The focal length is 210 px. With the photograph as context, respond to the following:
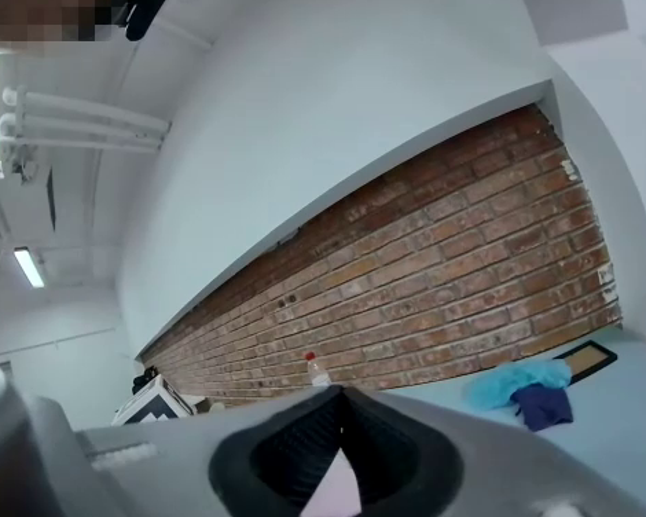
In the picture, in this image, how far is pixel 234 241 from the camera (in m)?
0.843

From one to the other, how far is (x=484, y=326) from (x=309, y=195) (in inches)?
25.45

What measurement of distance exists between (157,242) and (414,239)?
1.783m

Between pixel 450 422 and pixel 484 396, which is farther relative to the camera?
pixel 484 396

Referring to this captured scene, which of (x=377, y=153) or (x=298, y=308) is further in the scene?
(x=298, y=308)

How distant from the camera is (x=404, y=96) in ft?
1.533

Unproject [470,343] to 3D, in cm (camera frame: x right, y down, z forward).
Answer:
(43.6, 24.2, 49.7)

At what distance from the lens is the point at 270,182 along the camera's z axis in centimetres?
72.3

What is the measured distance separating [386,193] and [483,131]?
0.353 metres

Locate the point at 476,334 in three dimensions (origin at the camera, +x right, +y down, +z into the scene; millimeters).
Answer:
(446, 214, 489)

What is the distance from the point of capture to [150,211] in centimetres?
154.1

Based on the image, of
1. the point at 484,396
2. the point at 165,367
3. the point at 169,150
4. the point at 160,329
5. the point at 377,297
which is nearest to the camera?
the point at 484,396

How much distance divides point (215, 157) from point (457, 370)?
1.337 meters

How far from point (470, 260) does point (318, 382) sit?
0.629 m

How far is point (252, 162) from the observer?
0.779 meters

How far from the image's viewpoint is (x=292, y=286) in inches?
33.61

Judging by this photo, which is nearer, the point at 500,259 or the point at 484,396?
the point at 484,396

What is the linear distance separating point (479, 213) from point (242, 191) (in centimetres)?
82.8

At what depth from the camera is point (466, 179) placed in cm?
50.9

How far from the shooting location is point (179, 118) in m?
1.264

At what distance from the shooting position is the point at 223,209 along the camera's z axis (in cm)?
88.8

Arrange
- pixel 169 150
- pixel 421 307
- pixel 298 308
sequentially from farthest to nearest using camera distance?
pixel 169 150 → pixel 298 308 → pixel 421 307

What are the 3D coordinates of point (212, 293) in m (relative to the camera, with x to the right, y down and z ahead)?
(-0.690, 0.205, 1.210)
